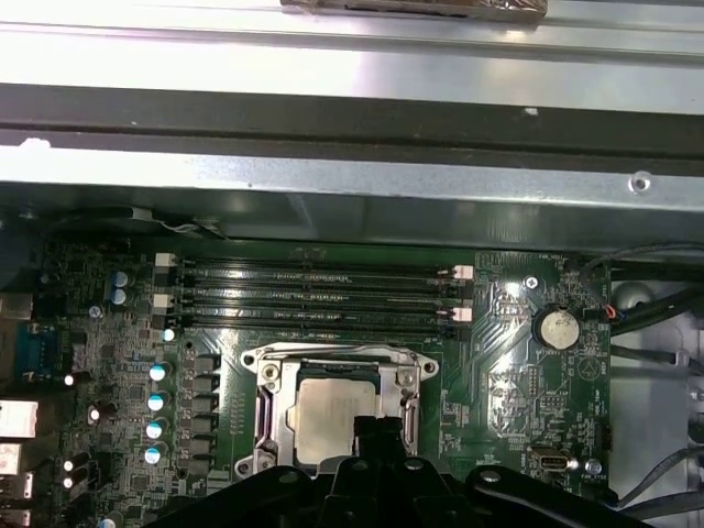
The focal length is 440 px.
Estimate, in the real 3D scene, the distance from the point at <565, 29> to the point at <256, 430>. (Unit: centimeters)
29.5 centimetres
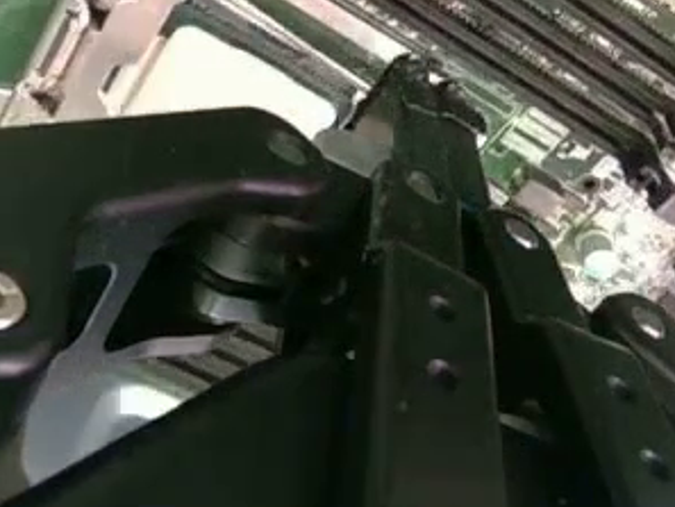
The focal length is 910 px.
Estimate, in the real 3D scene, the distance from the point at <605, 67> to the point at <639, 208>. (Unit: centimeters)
4.2 centimetres
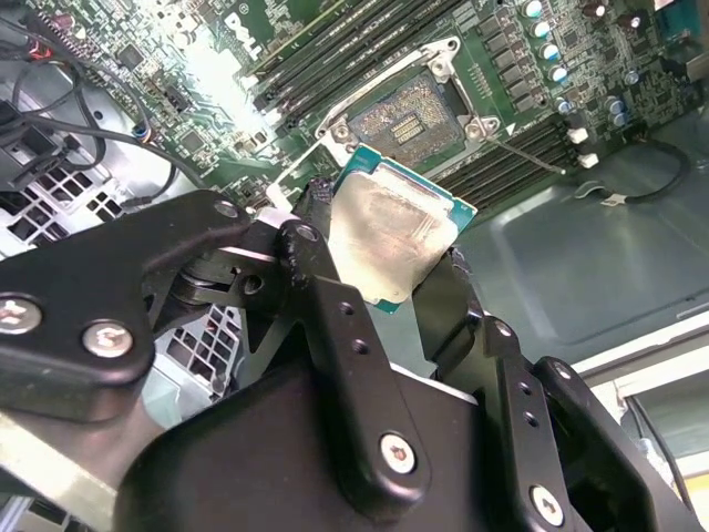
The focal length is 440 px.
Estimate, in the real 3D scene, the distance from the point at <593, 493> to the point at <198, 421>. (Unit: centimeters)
8.1 centimetres
